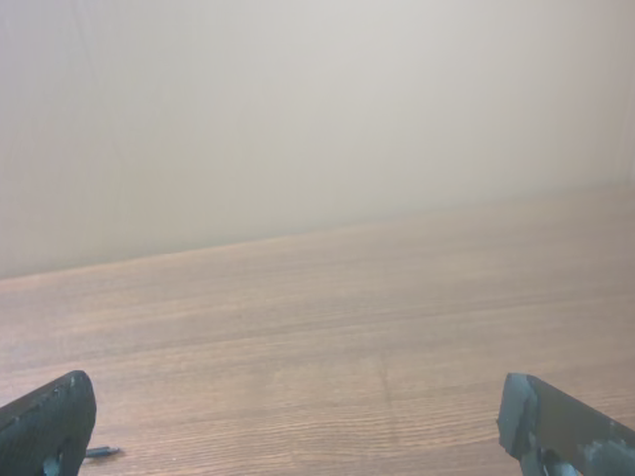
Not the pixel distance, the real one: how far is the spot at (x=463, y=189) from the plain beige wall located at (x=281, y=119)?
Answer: ~28.9 cm
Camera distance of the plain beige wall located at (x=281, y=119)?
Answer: ~58.1 cm
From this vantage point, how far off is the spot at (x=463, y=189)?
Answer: ~64.5 cm
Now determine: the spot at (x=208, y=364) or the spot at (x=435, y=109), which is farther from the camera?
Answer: the spot at (x=435, y=109)
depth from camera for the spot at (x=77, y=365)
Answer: ~41.8 cm
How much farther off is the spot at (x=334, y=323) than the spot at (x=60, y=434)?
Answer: ~34.8 cm
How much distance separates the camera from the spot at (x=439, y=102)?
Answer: ~58.9 cm
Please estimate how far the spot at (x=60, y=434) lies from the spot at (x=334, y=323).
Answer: ~35.7 cm
